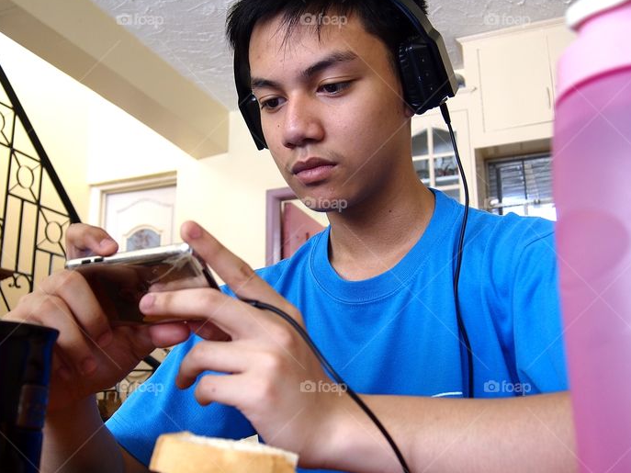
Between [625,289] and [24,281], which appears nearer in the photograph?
[625,289]

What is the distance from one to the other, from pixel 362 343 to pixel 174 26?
288 centimetres

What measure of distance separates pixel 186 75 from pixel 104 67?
27.0 inches

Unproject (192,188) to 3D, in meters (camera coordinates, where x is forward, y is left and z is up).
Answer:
(4.28, 0.84, 0.32)

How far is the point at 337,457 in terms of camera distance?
0.48 metres

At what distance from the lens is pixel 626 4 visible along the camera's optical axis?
0.91ft

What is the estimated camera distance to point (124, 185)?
4.78 metres

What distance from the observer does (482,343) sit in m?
0.86

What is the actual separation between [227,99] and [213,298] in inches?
149

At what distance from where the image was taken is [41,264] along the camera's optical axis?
4404 mm

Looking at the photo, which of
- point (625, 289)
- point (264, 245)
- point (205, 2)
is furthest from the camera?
point (264, 245)

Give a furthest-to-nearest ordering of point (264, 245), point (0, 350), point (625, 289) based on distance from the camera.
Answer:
point (264, 245) → point (0, 350) → point (625, 289)

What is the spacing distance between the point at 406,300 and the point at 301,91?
342 mm

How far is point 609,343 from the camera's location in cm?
26

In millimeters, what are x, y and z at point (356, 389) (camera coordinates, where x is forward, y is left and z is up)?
(868, -57, -214)

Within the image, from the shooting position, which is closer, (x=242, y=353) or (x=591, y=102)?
(x=591, y=102)

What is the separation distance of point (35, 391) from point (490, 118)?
322 cm

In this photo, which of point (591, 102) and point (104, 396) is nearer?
point (591, 102)

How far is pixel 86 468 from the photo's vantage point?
2.31 feet

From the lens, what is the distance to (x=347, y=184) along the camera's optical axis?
3.07ft

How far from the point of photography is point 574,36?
285mm

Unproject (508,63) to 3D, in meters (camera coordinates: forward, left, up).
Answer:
(3.38, -1.02, 0.91)

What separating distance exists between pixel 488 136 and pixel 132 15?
1960 millimetres
